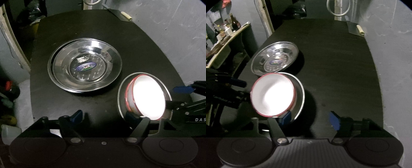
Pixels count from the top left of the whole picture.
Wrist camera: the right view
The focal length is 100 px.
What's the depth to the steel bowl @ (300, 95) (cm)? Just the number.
16.7
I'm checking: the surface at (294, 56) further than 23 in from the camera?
No.
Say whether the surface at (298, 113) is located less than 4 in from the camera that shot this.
No.
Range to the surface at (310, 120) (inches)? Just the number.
7.7
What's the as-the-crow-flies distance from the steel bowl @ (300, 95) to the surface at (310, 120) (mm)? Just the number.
65
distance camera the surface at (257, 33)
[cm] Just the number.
86.4
